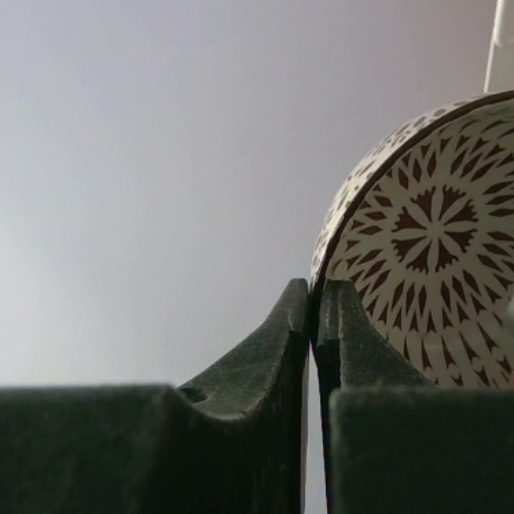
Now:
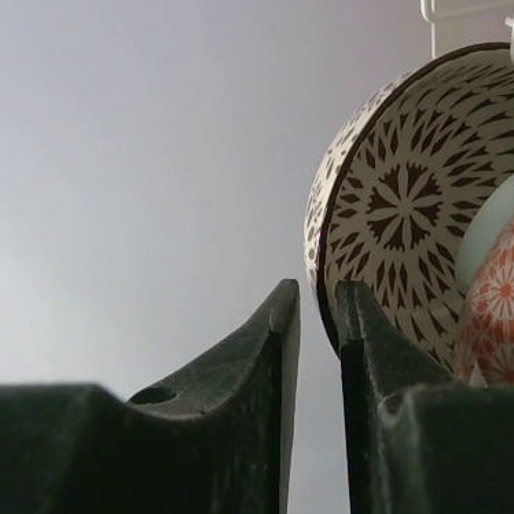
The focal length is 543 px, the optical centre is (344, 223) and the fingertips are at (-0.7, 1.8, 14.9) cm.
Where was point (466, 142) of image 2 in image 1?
[511, 173]
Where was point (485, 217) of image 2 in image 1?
out of view
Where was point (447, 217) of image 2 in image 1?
[479, 246]
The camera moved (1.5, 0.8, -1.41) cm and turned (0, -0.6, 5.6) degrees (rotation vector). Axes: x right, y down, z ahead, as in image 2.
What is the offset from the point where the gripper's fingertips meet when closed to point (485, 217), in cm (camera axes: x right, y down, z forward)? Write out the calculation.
Same point in image 1: out of view, so can't triangulate
Estimated depth ≈ 14.3 cm
Right of the camera = (x − centre x) × depth / focal length = (485 − 344) × 14.3 / 543 = 3.7 cm
Down from the camera = (y − centre y) × depth / focal length = (217 − 223) × 14.3 / 543 = -0.2 cm
From the fingertips = (right, down, depth) − fingertips = (3.7, -0.2, 14.3) − (-0.7, 1.8, 14.9) = (4.4, -2.0, -0.6) cm
Would closing now pinch that exact spot? maybe
